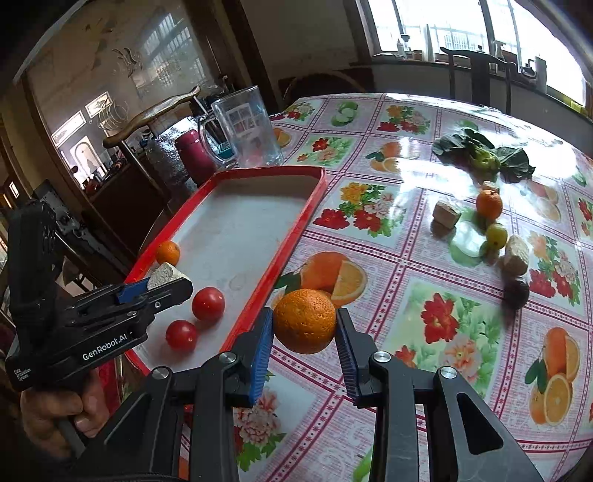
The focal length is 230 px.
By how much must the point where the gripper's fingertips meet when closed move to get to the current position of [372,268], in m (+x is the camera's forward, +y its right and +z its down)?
(0.069, 0.061, -0.024)

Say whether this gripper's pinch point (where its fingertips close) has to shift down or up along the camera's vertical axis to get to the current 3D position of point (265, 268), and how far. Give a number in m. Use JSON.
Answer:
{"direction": "up", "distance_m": 0.023}

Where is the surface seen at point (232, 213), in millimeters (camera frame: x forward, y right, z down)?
(311, -100, -60)

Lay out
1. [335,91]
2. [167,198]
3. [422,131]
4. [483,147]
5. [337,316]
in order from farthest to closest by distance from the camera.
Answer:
[335,91] > [167,198] > [422,131] > [483,147] > [337,316]

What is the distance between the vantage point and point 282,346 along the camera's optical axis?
17.3cm

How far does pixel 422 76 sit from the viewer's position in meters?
0.928

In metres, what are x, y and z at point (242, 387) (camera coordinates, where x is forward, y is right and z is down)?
(0.064, -0.020, 0.043)

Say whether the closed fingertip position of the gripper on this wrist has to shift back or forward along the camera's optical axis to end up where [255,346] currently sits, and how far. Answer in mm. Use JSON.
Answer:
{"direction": "back", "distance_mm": 47}

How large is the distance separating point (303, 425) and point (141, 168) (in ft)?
2.574

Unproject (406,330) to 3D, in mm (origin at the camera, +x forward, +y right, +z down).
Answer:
(155, 79, 58)

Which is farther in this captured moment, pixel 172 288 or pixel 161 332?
pixel 161 332

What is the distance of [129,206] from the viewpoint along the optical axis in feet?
2.993

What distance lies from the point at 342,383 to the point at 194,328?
13.6cm

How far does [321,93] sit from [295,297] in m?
1.807

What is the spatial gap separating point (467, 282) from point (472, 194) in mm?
136

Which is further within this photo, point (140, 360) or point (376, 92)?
point (376, 92)

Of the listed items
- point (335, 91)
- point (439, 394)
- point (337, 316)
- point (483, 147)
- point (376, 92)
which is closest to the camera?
point (439, 394)

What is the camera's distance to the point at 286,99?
1594mm

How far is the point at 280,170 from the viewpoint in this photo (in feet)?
1.010

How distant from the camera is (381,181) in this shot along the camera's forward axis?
27.7cm

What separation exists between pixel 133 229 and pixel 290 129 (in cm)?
105.9

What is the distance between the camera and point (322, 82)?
133.7cm

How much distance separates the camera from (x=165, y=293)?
0.151m

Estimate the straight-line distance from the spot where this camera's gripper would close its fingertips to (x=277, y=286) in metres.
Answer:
0.089

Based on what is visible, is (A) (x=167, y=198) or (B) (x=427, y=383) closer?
(B) (x=427, y=383)

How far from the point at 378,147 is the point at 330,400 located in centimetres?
35.3

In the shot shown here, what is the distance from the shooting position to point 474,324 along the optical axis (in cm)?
13.8
